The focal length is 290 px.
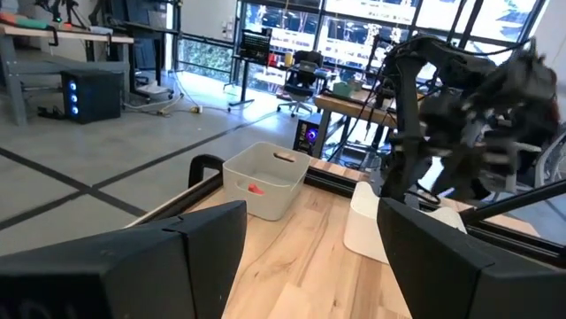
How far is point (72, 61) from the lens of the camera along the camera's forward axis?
10.400 ft

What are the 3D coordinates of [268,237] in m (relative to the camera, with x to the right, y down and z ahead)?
(-0.032, 0.135, 0.518)

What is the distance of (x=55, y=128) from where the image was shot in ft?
9.187

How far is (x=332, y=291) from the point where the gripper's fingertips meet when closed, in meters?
0.366

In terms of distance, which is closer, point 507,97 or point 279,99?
point 507,97

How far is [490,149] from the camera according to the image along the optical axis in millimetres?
379

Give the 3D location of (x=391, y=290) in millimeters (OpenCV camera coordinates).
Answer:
(167, 202, 451)

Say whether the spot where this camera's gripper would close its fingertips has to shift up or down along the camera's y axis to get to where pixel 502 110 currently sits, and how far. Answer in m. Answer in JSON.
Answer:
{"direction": "up", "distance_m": 0.092}

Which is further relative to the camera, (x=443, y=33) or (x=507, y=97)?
(x=443, y=33)

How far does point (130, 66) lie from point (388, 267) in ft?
13.957

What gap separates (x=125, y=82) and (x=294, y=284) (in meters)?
4.047

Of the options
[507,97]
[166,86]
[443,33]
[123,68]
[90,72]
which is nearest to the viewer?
[507,97]

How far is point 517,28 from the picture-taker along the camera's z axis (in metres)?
3.703

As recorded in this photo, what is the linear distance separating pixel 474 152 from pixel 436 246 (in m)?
0.392

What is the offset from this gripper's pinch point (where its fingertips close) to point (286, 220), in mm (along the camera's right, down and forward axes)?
(-10, 97, 465)

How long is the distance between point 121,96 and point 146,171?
1.552 m

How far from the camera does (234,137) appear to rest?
11.276 feet

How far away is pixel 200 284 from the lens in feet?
0.214

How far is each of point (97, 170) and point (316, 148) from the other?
1.728m

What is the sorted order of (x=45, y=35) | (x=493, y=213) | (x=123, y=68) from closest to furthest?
1. (x=493, y=213)
2. (x=45, y=35)
3. (x=123, y=68)

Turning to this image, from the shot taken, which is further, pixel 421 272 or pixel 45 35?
pixel 45 35

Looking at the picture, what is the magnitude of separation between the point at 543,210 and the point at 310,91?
9.966ft

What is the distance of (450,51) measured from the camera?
53.1 cm

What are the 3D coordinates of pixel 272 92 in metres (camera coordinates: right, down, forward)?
(-0.225, -1.195, 4.914)

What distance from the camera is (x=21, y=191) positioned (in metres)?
1.837

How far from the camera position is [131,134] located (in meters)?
3.006

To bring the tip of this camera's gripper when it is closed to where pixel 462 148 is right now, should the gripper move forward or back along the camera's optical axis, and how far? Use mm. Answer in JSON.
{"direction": "forward", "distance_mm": 294}
